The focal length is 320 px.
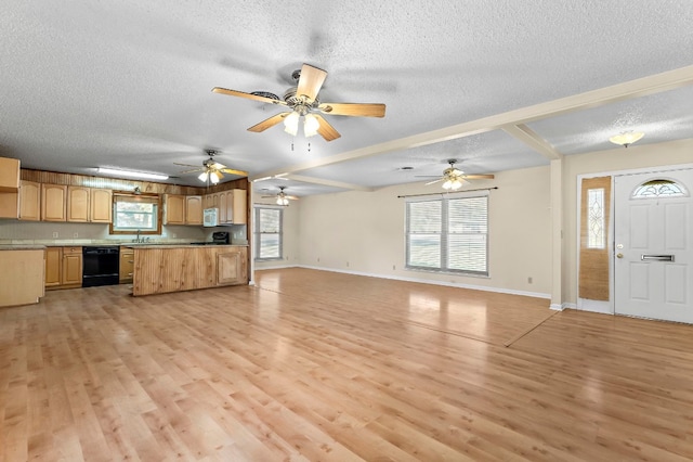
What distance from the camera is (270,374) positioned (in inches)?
106

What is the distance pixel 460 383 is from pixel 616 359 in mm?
1780

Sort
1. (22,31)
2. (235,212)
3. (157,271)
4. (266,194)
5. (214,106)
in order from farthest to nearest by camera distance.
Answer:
(266,194)
(235,212)
(157,271)
(214,106)
(22,31)

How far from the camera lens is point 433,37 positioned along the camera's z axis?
2.15 metres

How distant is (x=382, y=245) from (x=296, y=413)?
6942 mm

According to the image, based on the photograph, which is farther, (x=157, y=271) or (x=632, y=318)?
(x=157, y=271)

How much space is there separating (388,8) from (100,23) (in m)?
1.83

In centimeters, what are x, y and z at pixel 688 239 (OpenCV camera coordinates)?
(470, 11, 435)

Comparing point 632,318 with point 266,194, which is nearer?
point 632,318

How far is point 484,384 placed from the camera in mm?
2527

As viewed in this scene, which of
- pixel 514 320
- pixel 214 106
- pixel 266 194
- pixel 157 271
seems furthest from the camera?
pixel 266 194

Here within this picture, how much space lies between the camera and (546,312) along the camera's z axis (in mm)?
4867

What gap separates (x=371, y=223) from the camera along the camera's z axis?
9.16 metres

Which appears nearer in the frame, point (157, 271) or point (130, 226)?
point (157, 271)

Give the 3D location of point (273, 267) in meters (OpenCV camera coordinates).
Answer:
(-2.47, 1.23, 10.69)

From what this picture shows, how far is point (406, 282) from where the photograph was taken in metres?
7.91

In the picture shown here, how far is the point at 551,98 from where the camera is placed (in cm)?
309

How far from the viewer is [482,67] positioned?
2.55 meters

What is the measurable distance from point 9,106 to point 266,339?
12.1ft

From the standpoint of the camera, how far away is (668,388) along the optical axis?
2.48 metres

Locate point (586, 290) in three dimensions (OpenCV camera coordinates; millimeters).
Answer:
(3883, 955, 5117)

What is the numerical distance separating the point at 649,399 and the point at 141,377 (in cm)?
392

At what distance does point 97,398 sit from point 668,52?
4.84 metres
